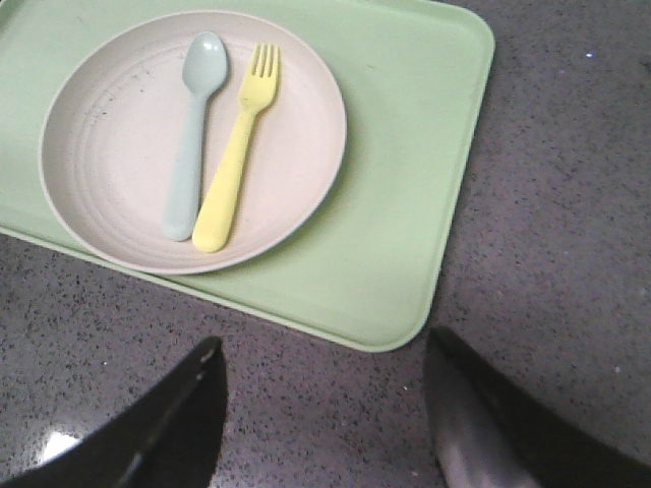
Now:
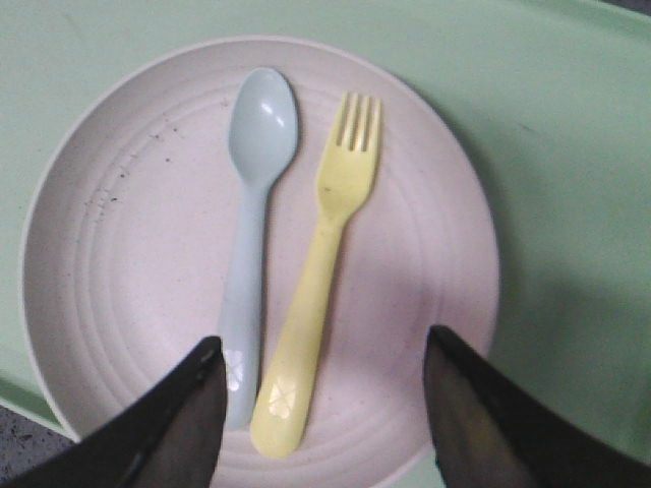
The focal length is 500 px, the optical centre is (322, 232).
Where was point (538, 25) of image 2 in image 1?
[375, 13]
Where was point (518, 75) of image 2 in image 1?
[364, 39]
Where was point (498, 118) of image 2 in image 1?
[353, 61]
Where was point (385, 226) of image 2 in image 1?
[283, 120]
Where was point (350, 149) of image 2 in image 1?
[260, 76]
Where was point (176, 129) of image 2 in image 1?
[148, 72]
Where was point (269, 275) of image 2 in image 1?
[206, 150]
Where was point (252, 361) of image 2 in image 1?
[194, 196]
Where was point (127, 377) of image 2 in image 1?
[107, 216]
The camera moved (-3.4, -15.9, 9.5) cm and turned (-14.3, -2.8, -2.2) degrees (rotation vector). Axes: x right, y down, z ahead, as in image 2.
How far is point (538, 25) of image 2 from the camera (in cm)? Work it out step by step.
Match in image 1: (375, 13)
Lens distortion: small
Corrected for the turn = (375, 13) rotated by (14.3, 2.8, 2.2) degrees = (423, -157)
Disparity in y = -157 − 25 = -182 px
Pixels from centre = -157 − 232 = -389 px
Depth = (focal length × move down − pixels from centre × move ahead) ÷ disparity = (500 × (-15.9) − (-389) × 9.5) ÷ (-182) = (-7950 − (-3695.5)) ÷ (-182) = -4254.5 ÷ (-182) = 23.4 cm
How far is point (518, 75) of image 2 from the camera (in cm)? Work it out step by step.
Match in image 1: (364, 39)
Lens distortion: small
Corrected for the turn = (364, 39) rotated by (14.3, 2.8, 2.2) degrees = (408, -123)
Disparity in y = -123 − 75 = -198 px
Pixels from centre = -123 − 232 = -355 px
Depth = (focal length × move down − pixels from centre × move ahead) ÷ disparity = (500 × (-15.9) − (-355) × 9.5) ÷ (-198) = (-7950 − (-3372.5)) ÷ (-198) = -4577.5 ÷ (-198) = 23.1 cm
